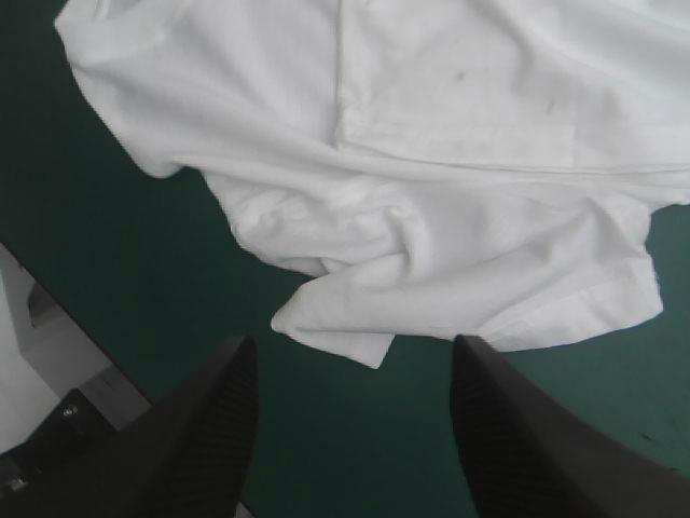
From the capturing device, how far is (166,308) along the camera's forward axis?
12.31 inches

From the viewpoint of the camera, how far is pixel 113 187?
1.049ft

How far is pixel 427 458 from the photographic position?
0.284m

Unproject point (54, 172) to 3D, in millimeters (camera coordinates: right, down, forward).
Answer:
(-176, -38, 328)

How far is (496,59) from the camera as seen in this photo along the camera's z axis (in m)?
0.278

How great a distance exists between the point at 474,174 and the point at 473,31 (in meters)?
0.075

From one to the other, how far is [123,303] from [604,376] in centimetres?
26.7

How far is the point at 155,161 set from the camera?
0.306 m

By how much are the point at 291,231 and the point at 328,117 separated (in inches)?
2.60

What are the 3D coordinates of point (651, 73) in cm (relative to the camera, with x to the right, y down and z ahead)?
(15.2, -7.9, 26.6)

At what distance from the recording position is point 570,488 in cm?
6.4

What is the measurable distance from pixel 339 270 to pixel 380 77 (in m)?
0.107

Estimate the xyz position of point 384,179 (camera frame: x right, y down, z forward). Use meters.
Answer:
(0.022, -0.029, 0.287)

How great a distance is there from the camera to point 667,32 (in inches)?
10.42

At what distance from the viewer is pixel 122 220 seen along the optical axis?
31.8cm

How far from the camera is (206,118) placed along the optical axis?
11.88 inches

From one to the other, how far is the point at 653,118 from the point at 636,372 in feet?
0.413
